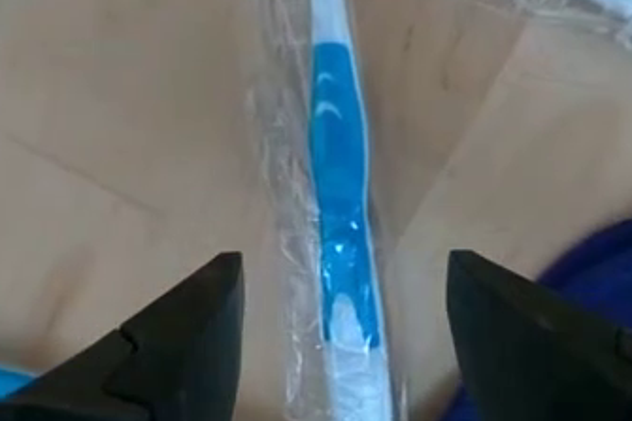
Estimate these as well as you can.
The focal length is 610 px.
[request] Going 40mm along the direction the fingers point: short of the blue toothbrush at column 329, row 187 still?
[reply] nope
